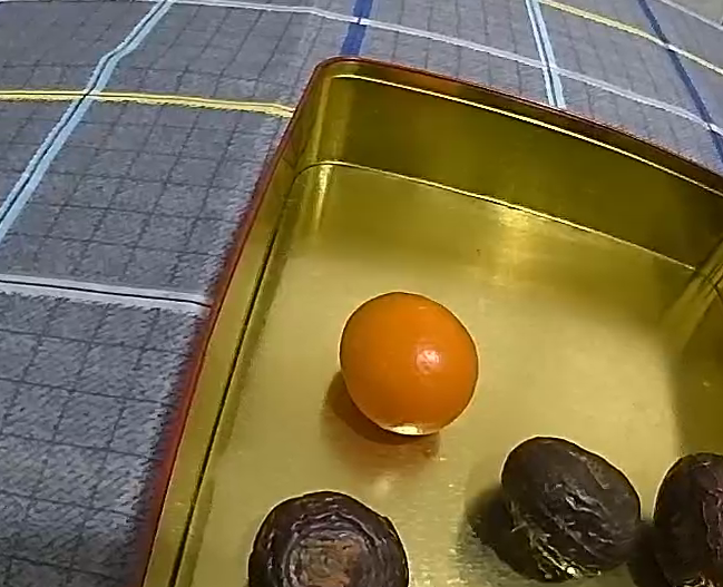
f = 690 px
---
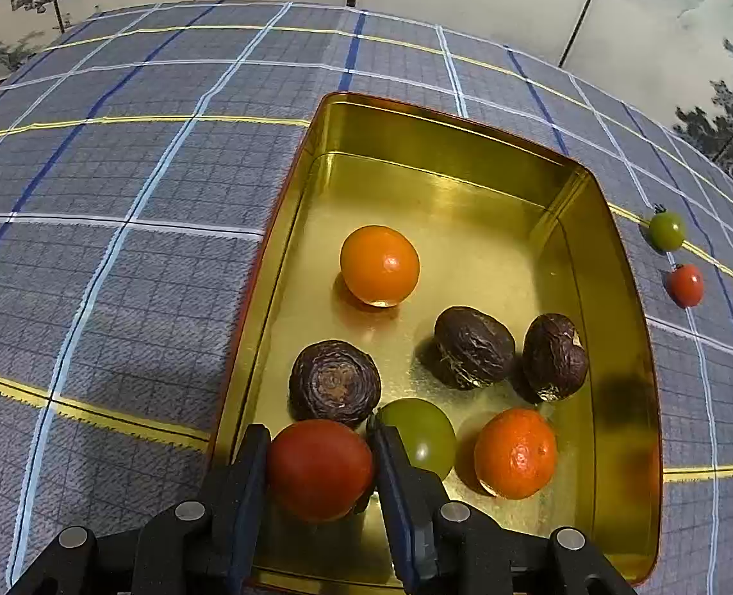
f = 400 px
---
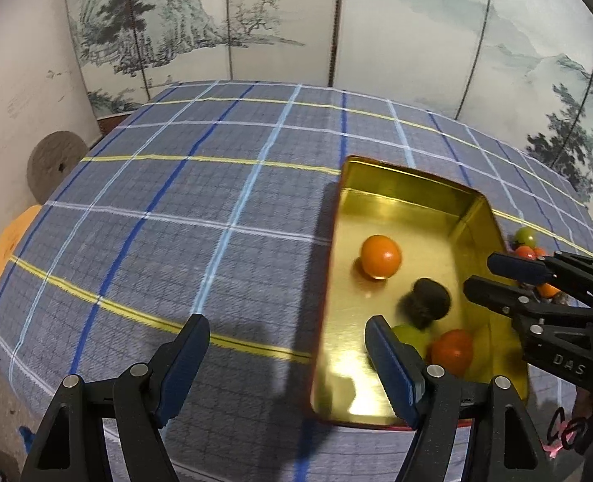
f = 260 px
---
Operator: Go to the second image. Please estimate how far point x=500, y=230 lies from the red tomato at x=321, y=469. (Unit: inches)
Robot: 7.6 inches.
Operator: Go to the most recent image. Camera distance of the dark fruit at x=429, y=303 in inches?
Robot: 6.9 inches.
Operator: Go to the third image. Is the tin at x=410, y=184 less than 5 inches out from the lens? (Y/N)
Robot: N.
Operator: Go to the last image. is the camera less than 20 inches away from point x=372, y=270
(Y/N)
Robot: Y.
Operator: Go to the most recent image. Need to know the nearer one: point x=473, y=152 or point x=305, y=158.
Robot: Point x=305, y=158.
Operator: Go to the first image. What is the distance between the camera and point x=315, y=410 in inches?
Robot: 7.3 inches.
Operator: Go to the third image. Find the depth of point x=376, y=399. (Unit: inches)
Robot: 6.1 inches.
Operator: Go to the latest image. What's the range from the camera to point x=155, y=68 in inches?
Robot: 36.2 inches.
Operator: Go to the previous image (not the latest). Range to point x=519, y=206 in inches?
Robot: 9.9 inches.
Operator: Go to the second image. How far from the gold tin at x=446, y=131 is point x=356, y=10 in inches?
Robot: 14.8 inches.
